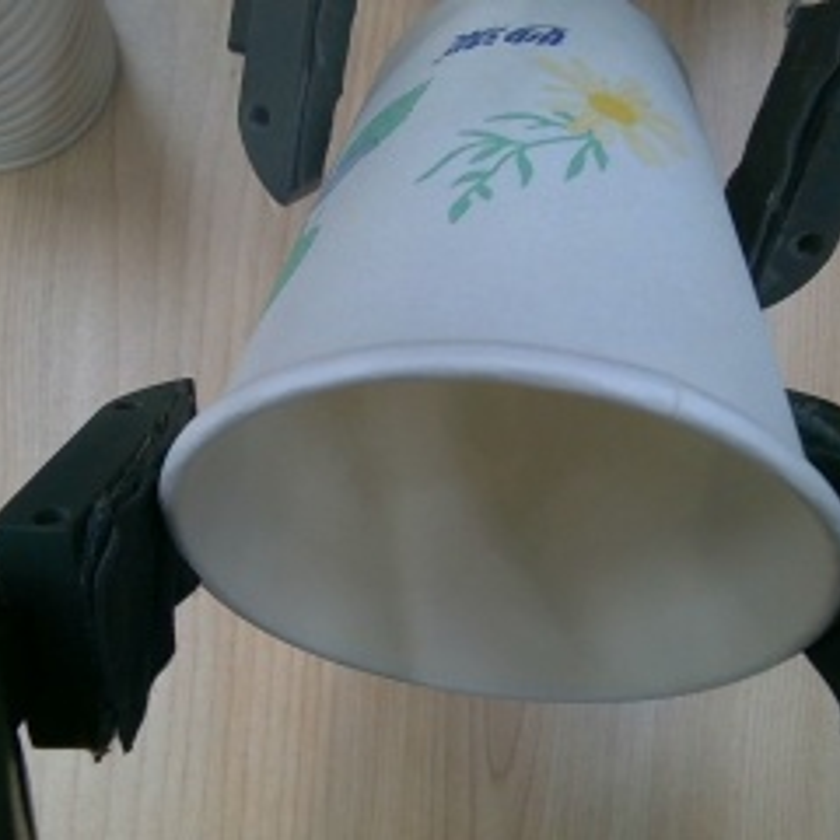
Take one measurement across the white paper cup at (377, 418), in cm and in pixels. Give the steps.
Actual size ≈ 6.1 cm
Edges: (167, 497), (751, 280)
Size in the image = √((751 - 167)² + (497 - 280)²) = 623 px
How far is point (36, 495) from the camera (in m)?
0.070
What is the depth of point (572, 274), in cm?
6.1
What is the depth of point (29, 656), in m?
0.071
